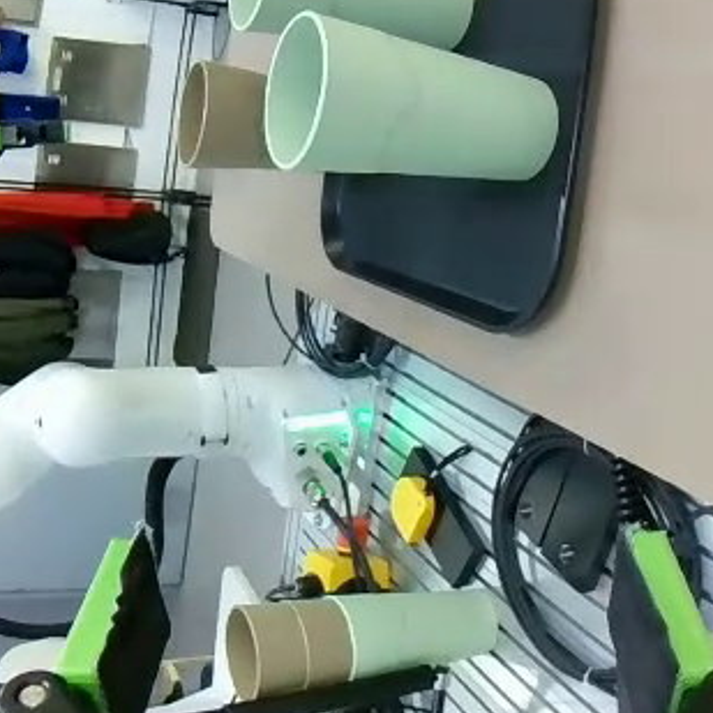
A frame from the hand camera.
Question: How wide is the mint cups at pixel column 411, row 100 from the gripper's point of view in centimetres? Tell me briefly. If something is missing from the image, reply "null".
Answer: Roughly 7.6 cm.

